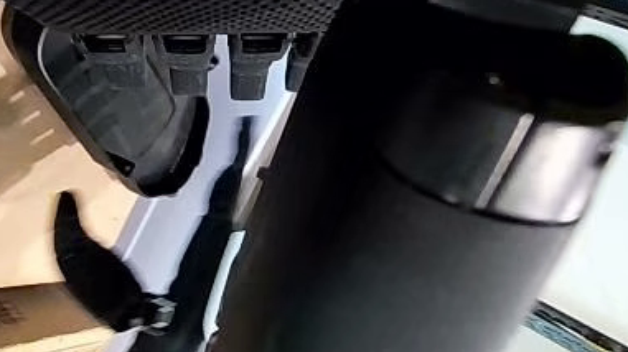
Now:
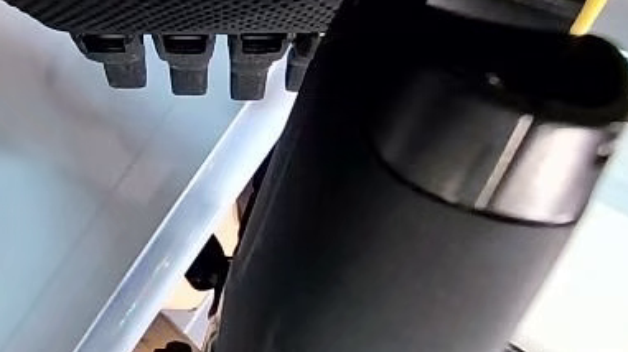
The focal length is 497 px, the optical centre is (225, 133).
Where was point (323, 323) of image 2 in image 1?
on the gripper
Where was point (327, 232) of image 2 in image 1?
on the gripper
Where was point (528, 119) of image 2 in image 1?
on the gripper
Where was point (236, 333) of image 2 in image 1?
on the gripper
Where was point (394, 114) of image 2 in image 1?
on the gripper
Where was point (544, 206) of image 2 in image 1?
on the gripper
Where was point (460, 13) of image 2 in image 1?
on the gripper
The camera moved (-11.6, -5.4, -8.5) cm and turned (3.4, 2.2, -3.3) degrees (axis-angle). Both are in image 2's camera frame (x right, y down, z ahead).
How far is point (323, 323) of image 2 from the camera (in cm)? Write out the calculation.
Same point in image 1: it moves with the camera, so can't triangulate
Depth by eye: about 6.0 cm
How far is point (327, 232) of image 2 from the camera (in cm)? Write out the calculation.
Same point in image 1: it moves with the camera, so can't triangulate
Depth by eye: about 5.6 cm
